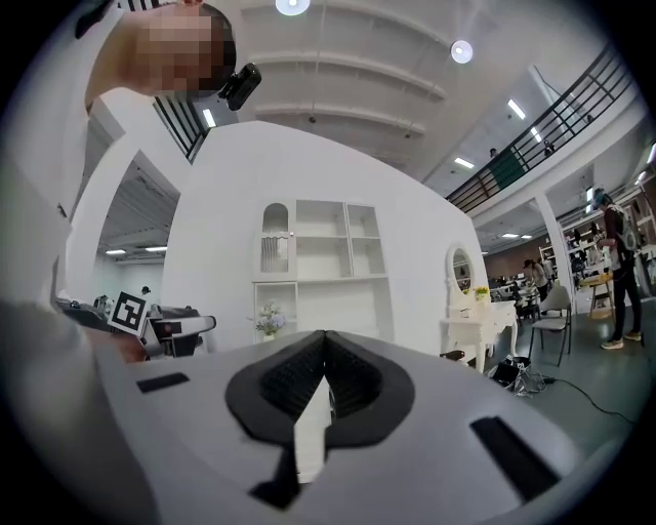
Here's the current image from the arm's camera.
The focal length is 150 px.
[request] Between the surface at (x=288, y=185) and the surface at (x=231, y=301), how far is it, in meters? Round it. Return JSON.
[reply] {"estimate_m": 1.2}
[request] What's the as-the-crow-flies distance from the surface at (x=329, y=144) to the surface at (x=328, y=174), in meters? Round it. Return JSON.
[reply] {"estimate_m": 0.6}
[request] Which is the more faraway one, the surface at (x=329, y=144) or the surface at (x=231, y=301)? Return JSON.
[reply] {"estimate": "surface at (x=329, y=144)"}
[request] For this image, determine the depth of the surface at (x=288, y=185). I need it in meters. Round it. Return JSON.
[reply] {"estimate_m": 1.4}
